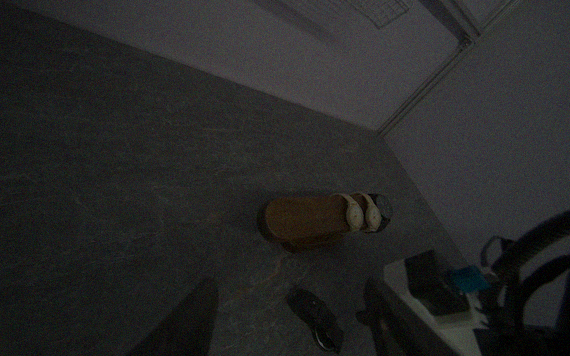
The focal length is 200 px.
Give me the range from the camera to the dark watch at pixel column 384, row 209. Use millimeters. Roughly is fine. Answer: 338 mm.
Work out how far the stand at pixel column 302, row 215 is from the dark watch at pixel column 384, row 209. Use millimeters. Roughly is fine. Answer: 170 mm.
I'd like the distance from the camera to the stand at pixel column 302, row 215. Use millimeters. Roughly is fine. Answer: 249 mm.
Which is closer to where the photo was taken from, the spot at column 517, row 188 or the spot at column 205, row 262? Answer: The spot at column 205, row 262.
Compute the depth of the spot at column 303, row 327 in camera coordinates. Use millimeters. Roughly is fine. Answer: 255 mm.
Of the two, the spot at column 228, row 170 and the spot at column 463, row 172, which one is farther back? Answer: The spot at column 463, row 172.
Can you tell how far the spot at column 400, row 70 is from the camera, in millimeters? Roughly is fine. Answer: 683 mm.
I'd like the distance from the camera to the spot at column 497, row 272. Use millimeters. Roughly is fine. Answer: 128 mm.
